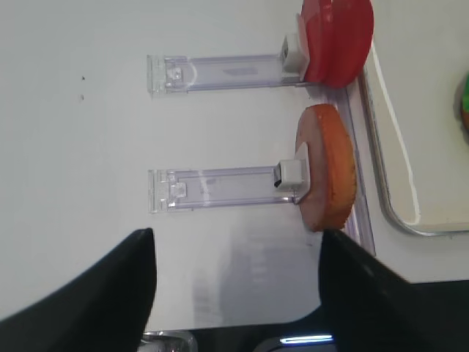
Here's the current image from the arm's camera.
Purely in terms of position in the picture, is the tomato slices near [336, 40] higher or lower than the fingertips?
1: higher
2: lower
1
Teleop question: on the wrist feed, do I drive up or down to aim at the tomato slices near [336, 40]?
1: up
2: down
1
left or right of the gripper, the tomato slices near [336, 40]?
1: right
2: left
1
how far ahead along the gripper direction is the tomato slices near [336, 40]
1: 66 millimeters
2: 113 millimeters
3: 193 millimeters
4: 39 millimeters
3
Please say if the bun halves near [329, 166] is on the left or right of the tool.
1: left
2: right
2
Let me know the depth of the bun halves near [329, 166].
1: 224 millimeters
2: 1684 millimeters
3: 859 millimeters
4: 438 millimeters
1
